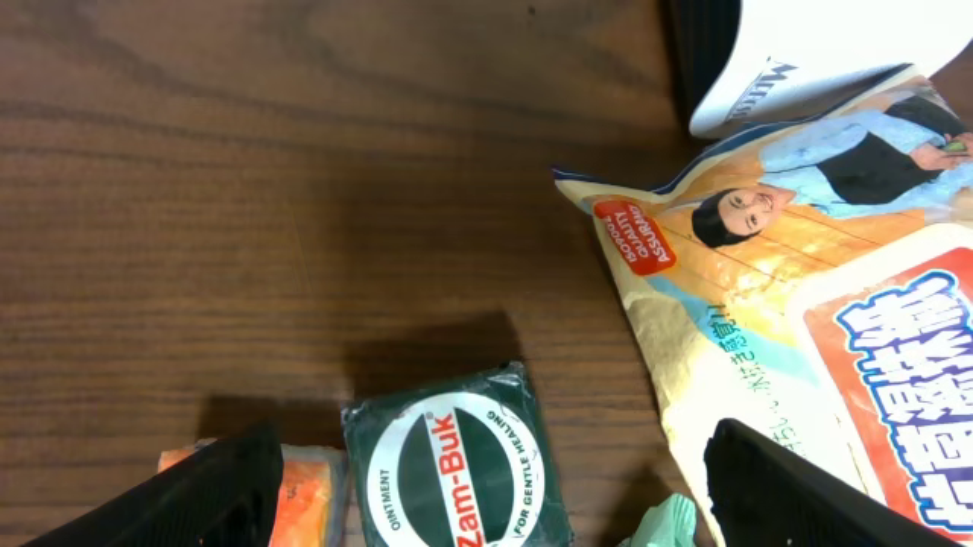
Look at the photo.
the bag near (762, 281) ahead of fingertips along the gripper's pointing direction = 52mm
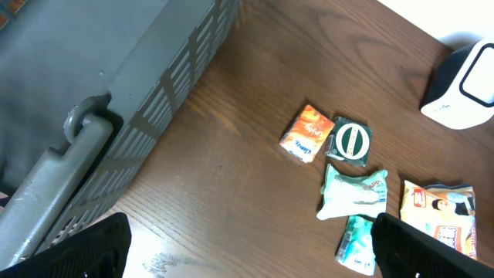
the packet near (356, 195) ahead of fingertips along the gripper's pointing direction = 222mm
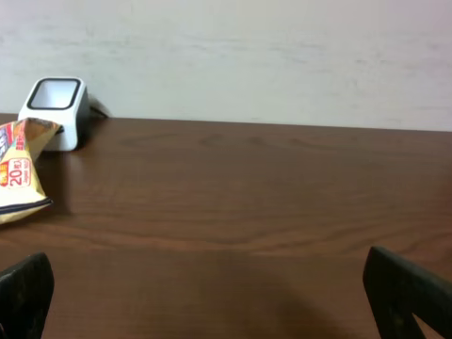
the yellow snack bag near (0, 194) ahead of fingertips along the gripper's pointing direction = 192mm
